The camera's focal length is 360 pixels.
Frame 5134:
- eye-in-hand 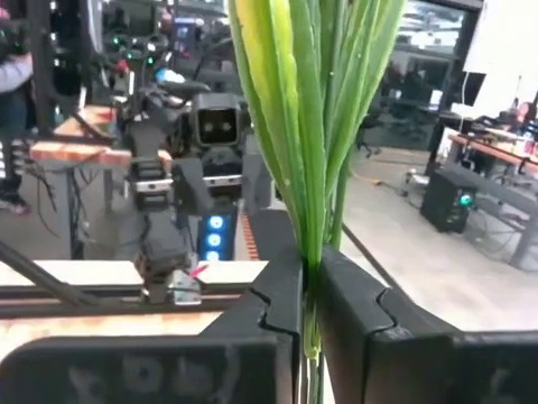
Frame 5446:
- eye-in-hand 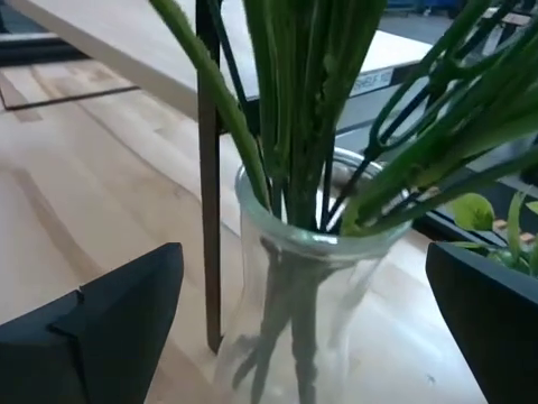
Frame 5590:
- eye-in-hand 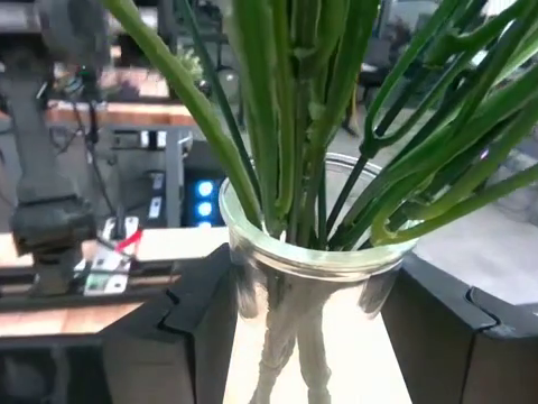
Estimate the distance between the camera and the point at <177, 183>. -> around 1.7 metres
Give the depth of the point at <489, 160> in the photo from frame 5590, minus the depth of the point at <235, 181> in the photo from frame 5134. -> -0.3 metres
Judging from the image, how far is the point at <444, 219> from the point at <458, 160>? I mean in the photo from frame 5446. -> around 0.3 metres
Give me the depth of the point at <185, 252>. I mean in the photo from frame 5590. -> around 0.6 metres
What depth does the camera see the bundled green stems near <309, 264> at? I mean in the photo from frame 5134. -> around 0.1 metres
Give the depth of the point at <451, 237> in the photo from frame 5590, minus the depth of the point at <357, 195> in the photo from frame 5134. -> -1.6 metres
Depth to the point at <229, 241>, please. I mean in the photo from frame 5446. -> around 0.3 metres
